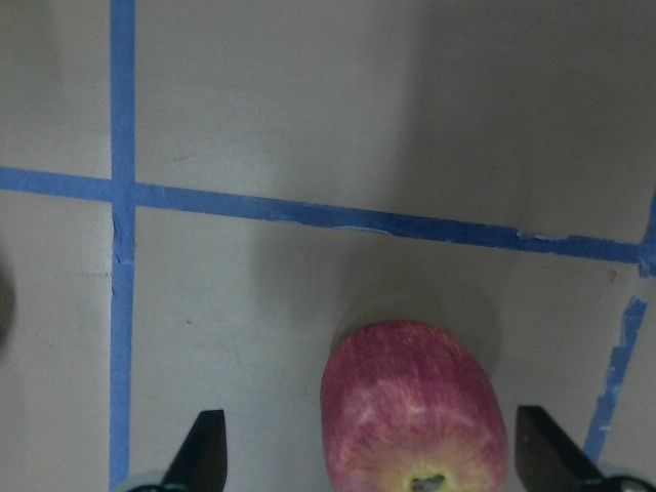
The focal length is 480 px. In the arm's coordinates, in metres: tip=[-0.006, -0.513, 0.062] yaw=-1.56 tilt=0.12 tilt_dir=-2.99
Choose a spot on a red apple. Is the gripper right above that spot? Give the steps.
Red apple: at (413, 422)
Going straight down, the gripper lands at: (363, 392)
Error right in the image ≈ 0.017 m
Error up in the image ≈ -0.006 m
Image right, in the arm's axes = (cos(yaw), sin(yaw)) = (cos(-1.56), sin(-1.56)) = (0.011, -1.000)
Image up, in the arm's axes = (-sin(yaw), cos(yaw)) = (1.000, 0.011)
Move = error right · image right + error up · image up = 0.017 · (0.011, -1.000) + (-0.006) · (1.000, 0.011) = (-0.006, -0.017) m
New position = tip + move = (-0.006, -0.513) + (-0.006, -0.017) = (-0.012, -0.530) m
Length of the move = √((-0.006)² + (-0.017)²) = 0.018 m
Lined up (within 0.02 m)? 0.018 < 0.02, so yes
